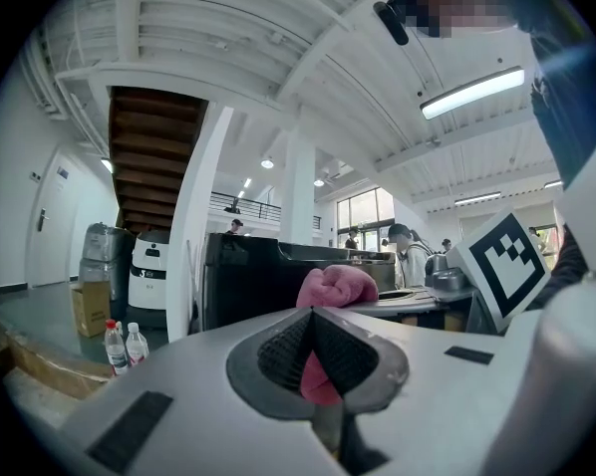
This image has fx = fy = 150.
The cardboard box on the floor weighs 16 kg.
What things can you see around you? I can see a bunched pink cloth-like item, a black-and-white marker, plastic bottles, a cardboard box, a staircase, a door, ceiling lights and some people.
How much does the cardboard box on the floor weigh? 16 kg
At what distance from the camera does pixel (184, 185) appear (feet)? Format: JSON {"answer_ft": 3.3}
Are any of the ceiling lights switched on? Yes, there are lit lights on the ceiling.
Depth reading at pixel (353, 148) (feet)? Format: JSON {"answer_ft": 6.3}
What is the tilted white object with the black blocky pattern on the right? A square visual marker tag
